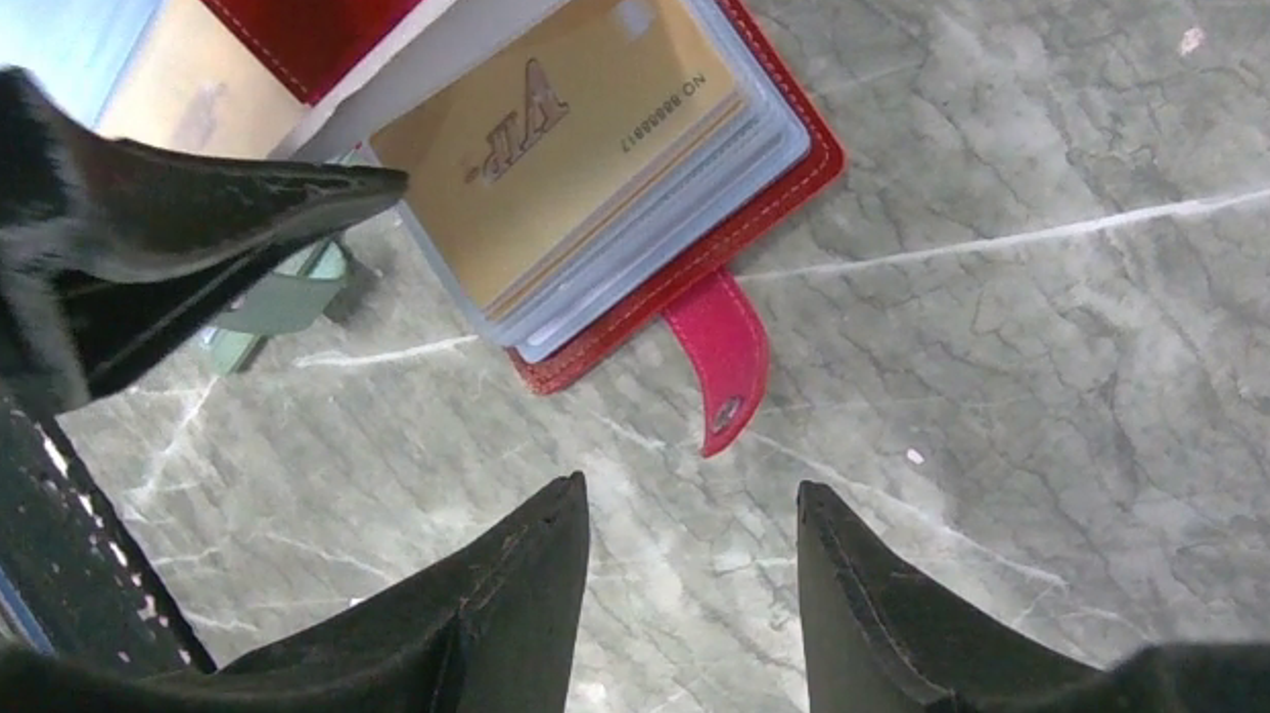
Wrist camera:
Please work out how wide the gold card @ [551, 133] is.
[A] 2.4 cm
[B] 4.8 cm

B

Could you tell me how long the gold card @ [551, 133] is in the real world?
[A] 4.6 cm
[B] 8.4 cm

B

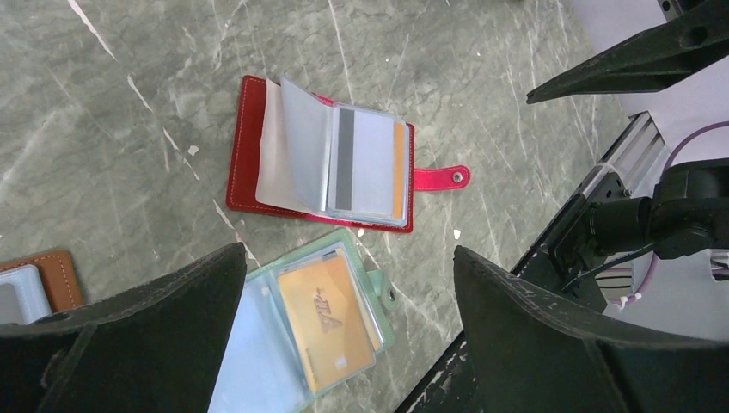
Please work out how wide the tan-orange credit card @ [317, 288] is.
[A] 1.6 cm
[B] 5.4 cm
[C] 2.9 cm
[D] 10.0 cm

B

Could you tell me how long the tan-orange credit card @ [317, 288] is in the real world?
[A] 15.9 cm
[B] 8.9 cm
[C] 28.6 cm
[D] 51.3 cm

B

